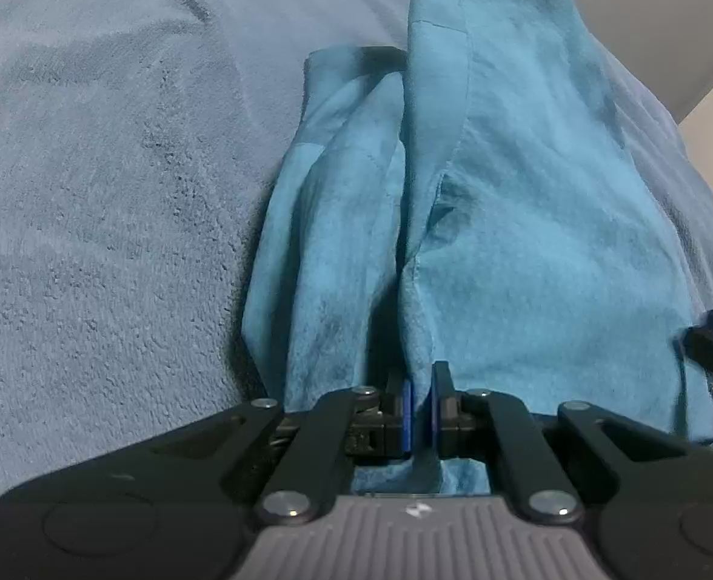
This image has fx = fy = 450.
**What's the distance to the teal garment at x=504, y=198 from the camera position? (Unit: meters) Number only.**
0.197

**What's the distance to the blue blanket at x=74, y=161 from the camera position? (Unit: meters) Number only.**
0.166

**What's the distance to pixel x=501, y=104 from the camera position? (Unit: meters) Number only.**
0.224

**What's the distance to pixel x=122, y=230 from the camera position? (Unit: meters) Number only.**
0.166

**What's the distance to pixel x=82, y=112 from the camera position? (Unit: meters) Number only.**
0.176

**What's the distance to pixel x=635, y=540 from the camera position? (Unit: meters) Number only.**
0.045

